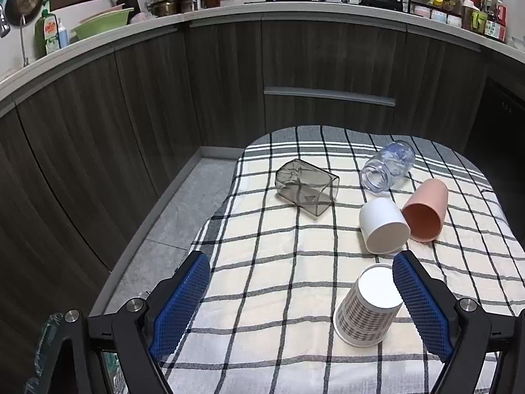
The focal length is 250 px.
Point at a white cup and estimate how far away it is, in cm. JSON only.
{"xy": [382, 227], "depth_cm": 32.6}
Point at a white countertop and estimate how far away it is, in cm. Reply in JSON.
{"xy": [304, 11], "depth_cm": 83.3}
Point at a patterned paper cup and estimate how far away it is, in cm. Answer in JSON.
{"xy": [366, 310], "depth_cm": 21.5}
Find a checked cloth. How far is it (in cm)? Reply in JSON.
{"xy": [287, 365], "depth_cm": 23.3}
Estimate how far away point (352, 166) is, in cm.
54.1
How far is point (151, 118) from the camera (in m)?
0.877
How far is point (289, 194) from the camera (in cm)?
42.9
